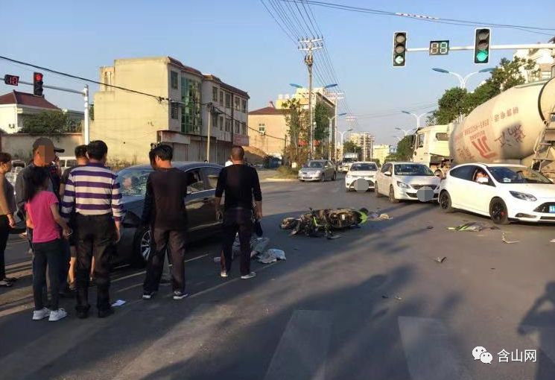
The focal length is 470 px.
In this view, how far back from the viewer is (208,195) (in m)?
8.50

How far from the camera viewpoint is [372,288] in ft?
19.7

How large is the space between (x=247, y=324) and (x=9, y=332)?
7.57 feet

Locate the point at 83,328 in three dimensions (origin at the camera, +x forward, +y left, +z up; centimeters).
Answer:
(461, 191, -137)

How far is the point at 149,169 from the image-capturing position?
825 centimetres

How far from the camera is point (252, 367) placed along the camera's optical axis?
12.2 ft

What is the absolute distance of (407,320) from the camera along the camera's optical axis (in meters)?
4.80

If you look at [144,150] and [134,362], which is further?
[144,150]

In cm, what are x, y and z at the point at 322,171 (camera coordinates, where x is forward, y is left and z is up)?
(3391, -325, 133)

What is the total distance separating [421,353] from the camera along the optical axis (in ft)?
13.0

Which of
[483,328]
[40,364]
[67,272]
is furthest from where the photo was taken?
[67,272]

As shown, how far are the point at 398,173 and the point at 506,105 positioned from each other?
4223mm

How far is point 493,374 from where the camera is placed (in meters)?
3.63

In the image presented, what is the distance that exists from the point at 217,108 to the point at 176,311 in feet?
174

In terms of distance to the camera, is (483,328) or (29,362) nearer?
(29,362)

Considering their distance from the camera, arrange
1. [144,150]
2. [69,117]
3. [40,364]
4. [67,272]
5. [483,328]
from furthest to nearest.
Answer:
[69,117], [144,150], [67,272], [483,328], [40,364]

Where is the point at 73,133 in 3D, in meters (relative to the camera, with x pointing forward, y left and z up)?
(50.50, 22.09, 6.09)

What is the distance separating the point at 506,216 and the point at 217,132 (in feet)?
166

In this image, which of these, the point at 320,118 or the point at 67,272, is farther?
the point at 320,118

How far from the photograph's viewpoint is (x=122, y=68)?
4788cm

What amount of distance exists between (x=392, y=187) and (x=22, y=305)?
13.5 m

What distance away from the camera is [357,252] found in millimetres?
8344

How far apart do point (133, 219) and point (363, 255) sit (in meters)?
3.88
